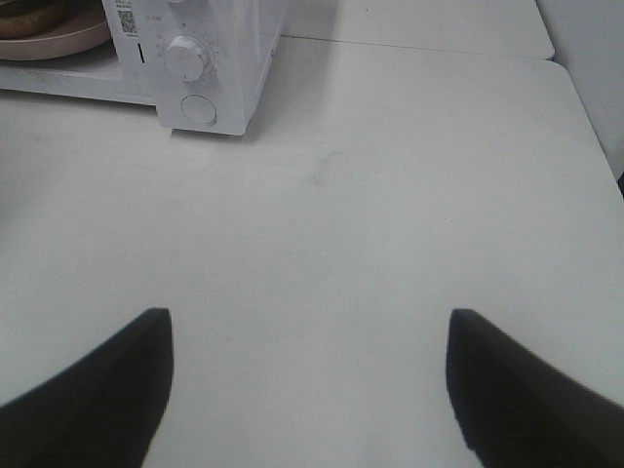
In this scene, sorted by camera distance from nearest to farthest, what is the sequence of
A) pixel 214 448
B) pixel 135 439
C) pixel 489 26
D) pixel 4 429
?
pixel 4 429 < pixel 135 439 < pixel 214 448 < pixel 489 26

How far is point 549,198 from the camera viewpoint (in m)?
0.50

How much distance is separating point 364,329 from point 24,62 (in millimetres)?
461

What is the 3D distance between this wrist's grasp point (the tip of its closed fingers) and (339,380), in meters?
0.26

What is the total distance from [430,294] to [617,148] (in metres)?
0.30

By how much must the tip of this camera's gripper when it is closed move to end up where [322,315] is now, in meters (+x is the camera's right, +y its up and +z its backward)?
(0.008, -0.050, -0.277)

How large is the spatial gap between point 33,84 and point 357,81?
37.7cm

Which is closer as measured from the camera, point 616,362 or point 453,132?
point 616,362

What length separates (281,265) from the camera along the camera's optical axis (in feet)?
1.41

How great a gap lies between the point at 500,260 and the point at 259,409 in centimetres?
24.9

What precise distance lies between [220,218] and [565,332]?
314mm

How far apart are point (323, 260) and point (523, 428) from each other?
35.0 cm

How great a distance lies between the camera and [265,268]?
0.43m

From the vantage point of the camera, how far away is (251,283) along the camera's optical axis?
0.42 m

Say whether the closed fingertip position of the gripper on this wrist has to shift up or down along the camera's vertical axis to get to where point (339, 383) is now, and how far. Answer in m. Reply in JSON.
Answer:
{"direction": "down", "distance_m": 0.092}

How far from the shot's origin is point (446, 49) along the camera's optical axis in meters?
0.69

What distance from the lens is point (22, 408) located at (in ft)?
0.24

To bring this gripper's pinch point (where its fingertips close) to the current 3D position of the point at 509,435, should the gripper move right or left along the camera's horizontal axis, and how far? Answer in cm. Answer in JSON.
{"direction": "right", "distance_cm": 3.6}

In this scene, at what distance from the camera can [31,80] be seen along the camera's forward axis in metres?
0.54

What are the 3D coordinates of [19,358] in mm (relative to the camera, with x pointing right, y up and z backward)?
(-218, -106, -367)

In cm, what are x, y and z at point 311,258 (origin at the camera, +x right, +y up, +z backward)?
(0.0, -3.9, -43.6)

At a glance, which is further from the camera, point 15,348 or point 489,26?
point 489,26

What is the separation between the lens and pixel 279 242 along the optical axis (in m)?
0.45

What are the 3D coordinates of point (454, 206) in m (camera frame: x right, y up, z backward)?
(0.143, 0.009, -0.488)

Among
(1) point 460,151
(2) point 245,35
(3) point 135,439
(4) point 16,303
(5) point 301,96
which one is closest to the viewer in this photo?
(3) point 135,439

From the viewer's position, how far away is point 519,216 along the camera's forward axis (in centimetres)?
48.1

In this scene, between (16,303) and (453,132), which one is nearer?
(16,303)
